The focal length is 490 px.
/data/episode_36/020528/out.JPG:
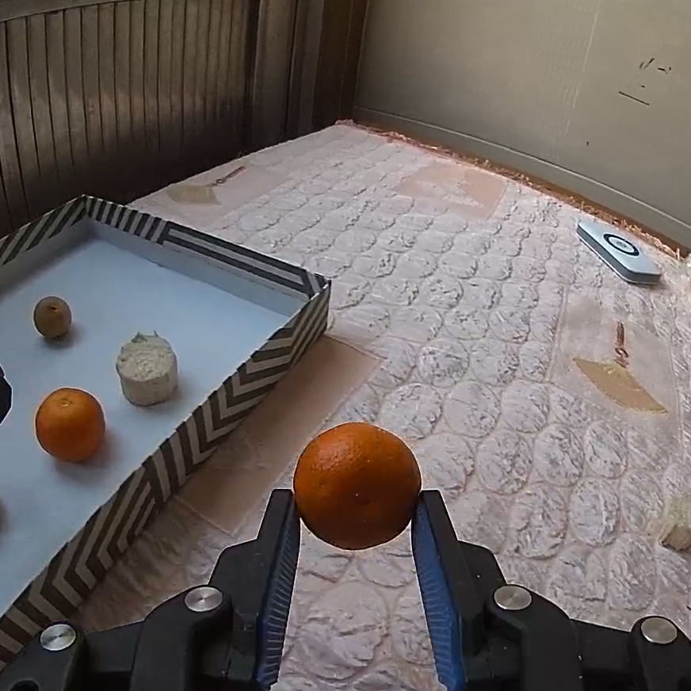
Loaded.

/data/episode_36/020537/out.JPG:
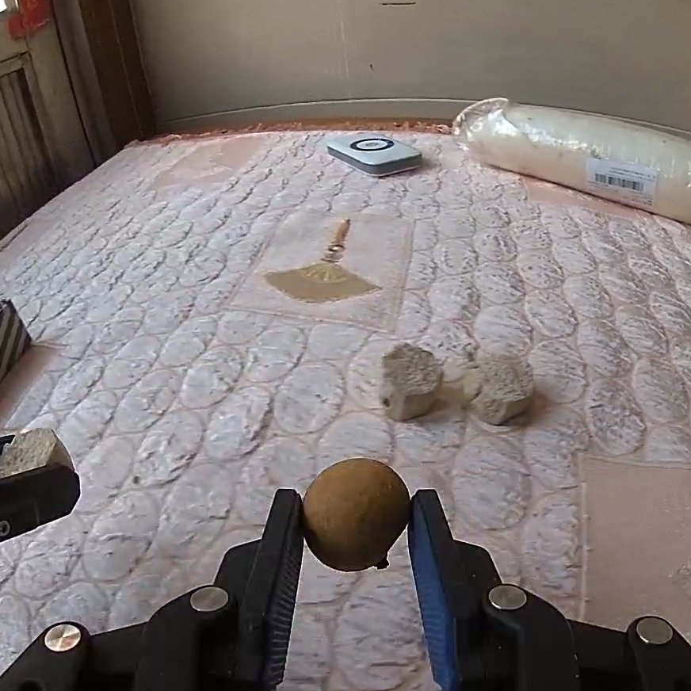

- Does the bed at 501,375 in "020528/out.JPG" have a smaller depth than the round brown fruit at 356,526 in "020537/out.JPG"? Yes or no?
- no
